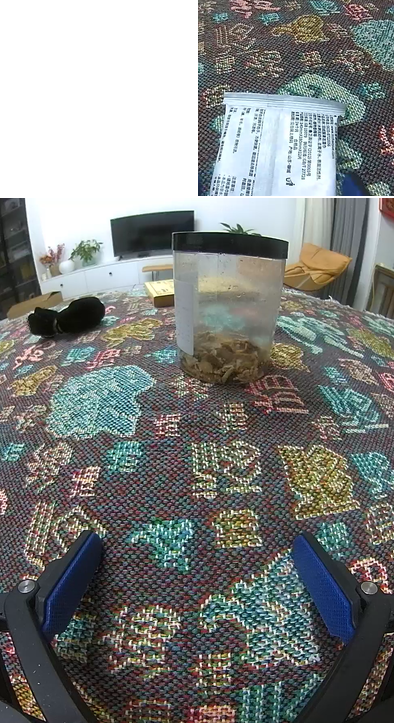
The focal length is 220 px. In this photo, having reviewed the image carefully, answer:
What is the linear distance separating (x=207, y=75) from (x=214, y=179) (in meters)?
0.108

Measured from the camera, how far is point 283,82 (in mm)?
181

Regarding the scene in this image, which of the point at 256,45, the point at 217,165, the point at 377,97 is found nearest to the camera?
the point at 217,165

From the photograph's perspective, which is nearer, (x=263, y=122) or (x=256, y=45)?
(x=263, y=122)

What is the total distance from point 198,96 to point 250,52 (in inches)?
2.57

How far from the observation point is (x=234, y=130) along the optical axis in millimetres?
124

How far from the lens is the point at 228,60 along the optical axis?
0.639 ft

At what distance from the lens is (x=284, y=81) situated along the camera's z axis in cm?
18.1

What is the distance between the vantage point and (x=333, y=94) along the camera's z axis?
0.570ft

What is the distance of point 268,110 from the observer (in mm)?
135

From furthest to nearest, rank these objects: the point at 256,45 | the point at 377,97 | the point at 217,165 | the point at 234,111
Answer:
the point at 256,45, the point at 377,97, the point at 234,111, the point at 217,165

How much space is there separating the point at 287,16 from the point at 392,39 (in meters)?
0.123

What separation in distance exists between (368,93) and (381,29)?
0.104m

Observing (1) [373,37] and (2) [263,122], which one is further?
(1) [373,37]

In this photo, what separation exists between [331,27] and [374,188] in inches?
6.71

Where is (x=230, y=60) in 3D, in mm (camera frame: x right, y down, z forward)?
(-60, -36, 195)

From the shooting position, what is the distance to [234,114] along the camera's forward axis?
0.433 ft

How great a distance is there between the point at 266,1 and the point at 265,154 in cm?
21.7

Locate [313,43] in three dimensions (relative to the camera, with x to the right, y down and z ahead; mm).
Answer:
(18, -54, 211)

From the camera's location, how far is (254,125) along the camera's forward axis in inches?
5.00

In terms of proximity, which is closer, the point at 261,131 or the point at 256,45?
the point at 261,131

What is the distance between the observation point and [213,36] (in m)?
0.219

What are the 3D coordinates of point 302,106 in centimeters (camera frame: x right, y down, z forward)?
(0.4, 0.5, 14.0)
